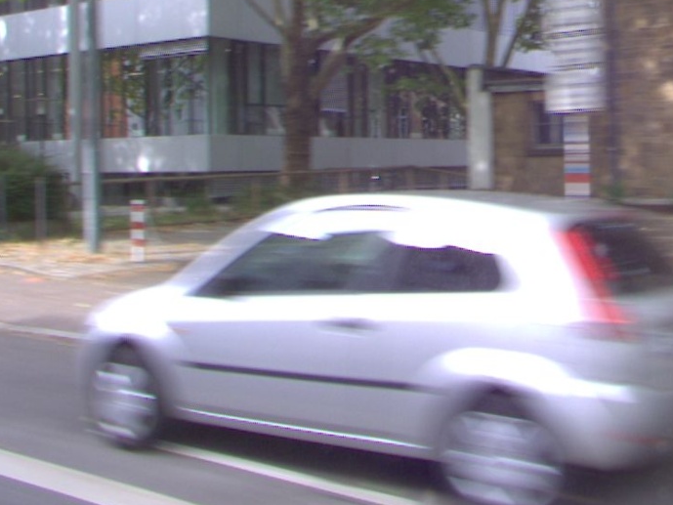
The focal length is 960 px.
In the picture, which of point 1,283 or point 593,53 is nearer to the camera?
point 593,53

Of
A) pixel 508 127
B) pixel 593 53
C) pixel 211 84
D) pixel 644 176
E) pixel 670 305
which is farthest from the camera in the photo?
pixel 211 84

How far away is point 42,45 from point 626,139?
24.3 metres

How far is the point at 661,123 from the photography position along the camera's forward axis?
78.9ft

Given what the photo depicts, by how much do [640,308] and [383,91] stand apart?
29025 mm

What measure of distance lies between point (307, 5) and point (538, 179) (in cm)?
790

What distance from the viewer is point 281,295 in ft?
17.1

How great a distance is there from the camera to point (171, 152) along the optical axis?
34.5 metres

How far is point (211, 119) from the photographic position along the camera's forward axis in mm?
33225

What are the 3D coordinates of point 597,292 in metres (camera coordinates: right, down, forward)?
(1.17, 0.19, 4.23)

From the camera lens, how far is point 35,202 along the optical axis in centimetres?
1888

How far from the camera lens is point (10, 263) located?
1567 centimetres

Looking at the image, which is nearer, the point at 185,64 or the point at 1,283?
the point at 1,283

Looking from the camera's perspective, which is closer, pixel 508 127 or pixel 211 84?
pixel 508 127

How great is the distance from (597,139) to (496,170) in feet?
11.6

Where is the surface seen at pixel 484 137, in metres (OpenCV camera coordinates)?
(4.32, -3.22, 27.91)

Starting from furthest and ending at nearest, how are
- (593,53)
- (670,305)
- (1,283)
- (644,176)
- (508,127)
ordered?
(508,127)
(644,176)
(1,283)
(593,53)
(670,305)

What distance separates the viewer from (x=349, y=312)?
192 inches

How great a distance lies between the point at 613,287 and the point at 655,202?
772 inches

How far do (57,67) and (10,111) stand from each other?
583 centimetres

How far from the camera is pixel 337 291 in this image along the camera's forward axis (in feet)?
16.4

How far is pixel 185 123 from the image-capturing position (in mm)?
35293

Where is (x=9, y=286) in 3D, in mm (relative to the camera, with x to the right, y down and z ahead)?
(-4125, 376, 14079)
